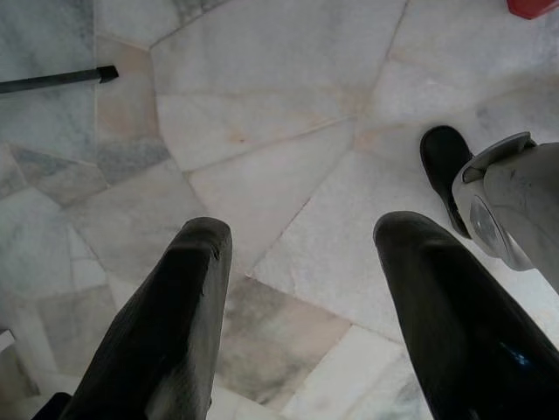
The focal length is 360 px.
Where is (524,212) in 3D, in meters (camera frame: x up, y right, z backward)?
(-0.001, 0.140, -0.206)

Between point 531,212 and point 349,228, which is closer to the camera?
point 531,212

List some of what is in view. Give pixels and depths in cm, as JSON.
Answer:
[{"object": "marble floor", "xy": [289, 131], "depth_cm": 63.8}]

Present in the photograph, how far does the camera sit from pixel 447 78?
1.861ft

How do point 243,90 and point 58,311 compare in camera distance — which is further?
point 58,311

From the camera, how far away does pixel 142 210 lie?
0.755 metres

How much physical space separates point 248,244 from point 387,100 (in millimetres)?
371

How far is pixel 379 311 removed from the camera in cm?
69.1

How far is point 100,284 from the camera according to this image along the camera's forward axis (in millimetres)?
856

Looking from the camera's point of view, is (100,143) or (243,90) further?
(100,143)

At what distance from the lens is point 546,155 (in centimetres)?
21.9

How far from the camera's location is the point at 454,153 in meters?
0.570

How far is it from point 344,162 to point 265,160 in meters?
0.144

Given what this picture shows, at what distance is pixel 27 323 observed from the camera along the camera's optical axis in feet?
3.159

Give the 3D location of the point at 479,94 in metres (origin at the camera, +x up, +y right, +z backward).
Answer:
(0.184, 0.314, -0.565)

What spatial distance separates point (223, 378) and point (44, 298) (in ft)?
1.687

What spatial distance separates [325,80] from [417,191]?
250 millimetres

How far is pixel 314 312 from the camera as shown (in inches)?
28.55
